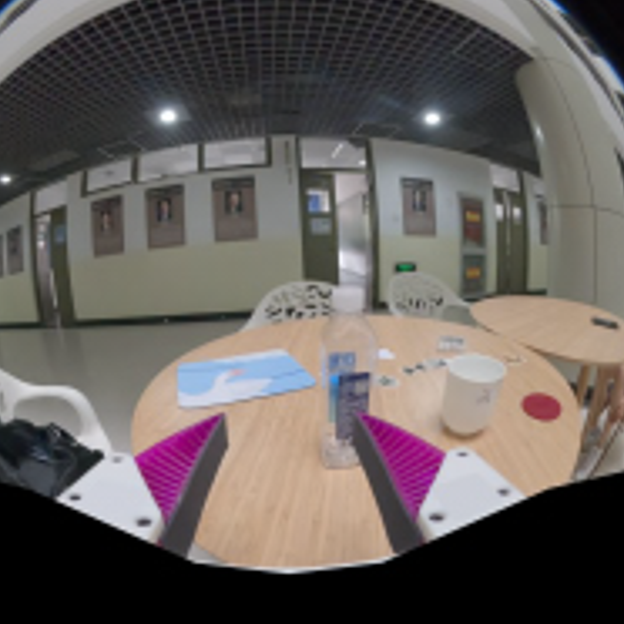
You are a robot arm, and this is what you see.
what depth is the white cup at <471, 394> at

33 cm

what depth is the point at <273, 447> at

37 cm

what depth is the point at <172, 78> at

165 cm

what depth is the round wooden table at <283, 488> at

29 cm

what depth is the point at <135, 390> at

211 cm

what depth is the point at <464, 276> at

469 cm

